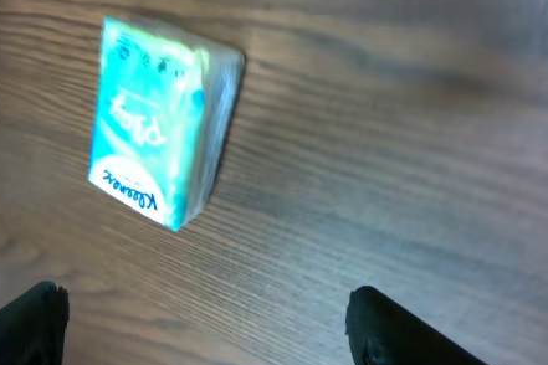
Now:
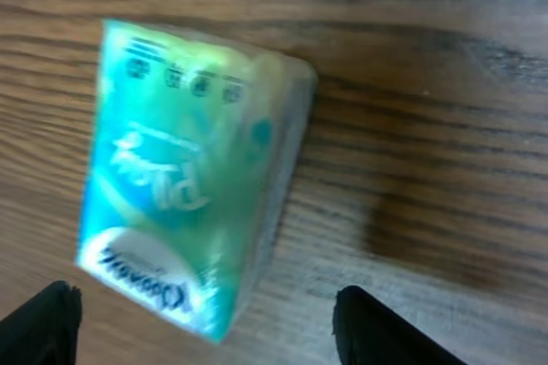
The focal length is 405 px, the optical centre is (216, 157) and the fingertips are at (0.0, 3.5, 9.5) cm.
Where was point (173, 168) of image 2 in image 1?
[145, 118]
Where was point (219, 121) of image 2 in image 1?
[171, 89]
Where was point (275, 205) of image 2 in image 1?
[216, 144]
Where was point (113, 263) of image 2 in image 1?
[109, 180]
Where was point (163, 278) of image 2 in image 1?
[140, 189]
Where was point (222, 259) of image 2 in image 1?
[176, 177]
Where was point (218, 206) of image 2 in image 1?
[171, 143]
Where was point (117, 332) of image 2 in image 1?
[117, 233]
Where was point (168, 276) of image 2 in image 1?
[143, 187]
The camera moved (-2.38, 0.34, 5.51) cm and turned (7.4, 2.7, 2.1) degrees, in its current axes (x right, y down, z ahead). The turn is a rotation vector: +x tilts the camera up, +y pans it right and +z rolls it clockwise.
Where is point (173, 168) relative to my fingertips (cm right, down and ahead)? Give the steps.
Same point in image 1: (145, 118)
Lens distortion: small
Without the rotation = (145, 118) rotated by (-7.4, -2.7, -2.1) degrees = (125, 173)
Parallax in x = 125 - 173 = -48 px
Pixels from centre = 125 - 216 = -91 px
Depth = (focal length · move right - pixels from centre · move ahead) / parallax = (405 · (-2.38) - (-91) · 5.51) / (-48) = (-963.9 - (-501.41)) / (-48) = -462.49 / (-48) = 9.6 cm
Right of the camera = (x - centre x) · depth / focal length = (173 - 216) · 9.6 / 405 = -1.0 cm
Down from the camera = (y - centre y) · depth / focal length = (168 - 157) · 9.6 / 405 = 0.3 cm
Offset = (right, down, depth) - fingertips = (-1.0, 0.3, 9.6) - (0.0, 3.5, 9.5) = (-1.0, -3.2, 0.1) cm
Would closing now pinch that exact spot? no
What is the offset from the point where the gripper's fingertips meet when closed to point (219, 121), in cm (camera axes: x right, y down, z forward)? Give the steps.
Same point in image 1: (171, 89)
Lens distortion: small
Without the rotation = (171, 89) rotated by (-7.4, -2.7, -2.1) degrees = (151, 144)
Parallax in x = 151 - 219 = -68 px
Pixels from centre = 151 - 216 = -65 px
Depth = (focal length · move right - pixels from centre · move ahead) / parallax = (405 · (-2.38) - (-65) · 5.51) / (-68) = (-963.9 - (-358.15)) / (-68) = -605.75 / (-68) = 8.9 cm
Right of the camera = (x - centre x) · depth / focal length = (219 - 216) · 8.9 / 405 = 0.1 cm
Down from the camera = (y - centre y) · depth / focal length = (121 - 157) · 8.9 / 405 = -0.8 cm
Offset = (right, down, depth) - fingertips = (0.1, -0.8, 8.9) - (0.0, 3.5, 9.5) = (0.1, -4.3, -0.6) cm
Would closing now pinch that exact spot? no
